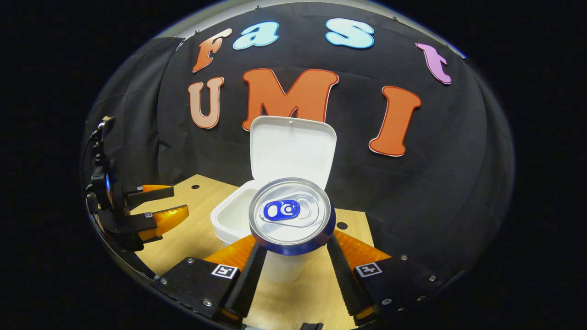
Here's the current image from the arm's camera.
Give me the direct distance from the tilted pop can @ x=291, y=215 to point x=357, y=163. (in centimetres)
48.0 cm
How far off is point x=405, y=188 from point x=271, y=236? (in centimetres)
62.7 cm
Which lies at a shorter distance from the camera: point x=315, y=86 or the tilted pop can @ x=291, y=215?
The tilted pop can @ x=291, y=215
